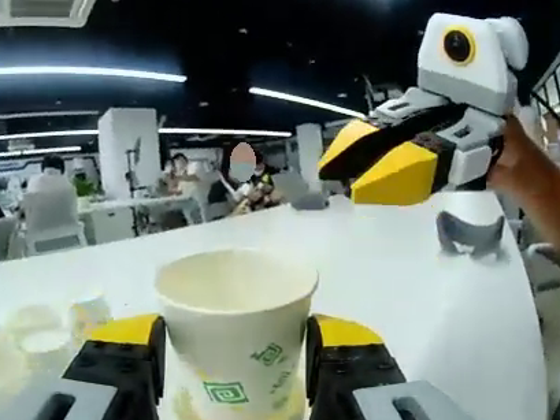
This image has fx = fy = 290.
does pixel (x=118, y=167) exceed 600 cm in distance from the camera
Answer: No
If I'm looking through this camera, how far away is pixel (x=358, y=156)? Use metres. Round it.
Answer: That's 0.16 m.
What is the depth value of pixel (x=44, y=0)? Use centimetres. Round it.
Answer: Approximately 126 cm.
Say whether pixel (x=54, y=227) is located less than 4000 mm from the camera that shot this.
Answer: Yes
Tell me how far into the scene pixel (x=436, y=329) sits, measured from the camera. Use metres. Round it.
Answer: Pixel (x=436, y=329) sits about 0.31 m away.
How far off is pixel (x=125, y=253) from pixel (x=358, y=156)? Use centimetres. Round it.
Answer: It comes to 83 cm.
